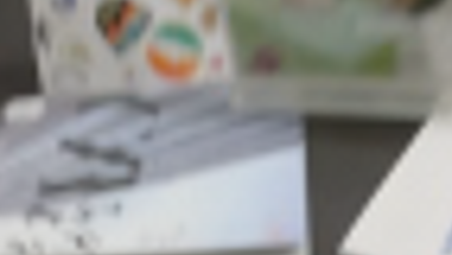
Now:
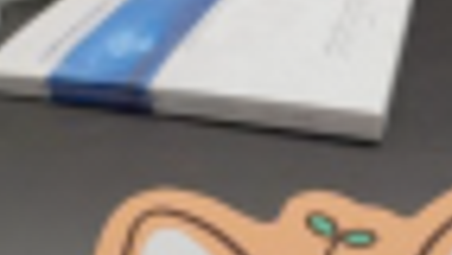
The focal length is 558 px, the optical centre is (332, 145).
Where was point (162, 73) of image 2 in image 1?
out of view
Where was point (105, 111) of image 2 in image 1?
out of view
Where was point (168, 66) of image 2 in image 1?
out of view
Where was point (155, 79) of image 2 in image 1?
out of view
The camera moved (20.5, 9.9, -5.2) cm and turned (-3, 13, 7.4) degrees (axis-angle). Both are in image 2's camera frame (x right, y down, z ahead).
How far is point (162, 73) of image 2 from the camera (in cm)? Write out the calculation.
In image 1: out of view, so can't triangulate
Depth ≈ 33.0 cm
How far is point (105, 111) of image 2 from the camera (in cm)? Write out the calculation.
In image 1: out of view, so can't triangulate
Depth ≈ 33.4 cm
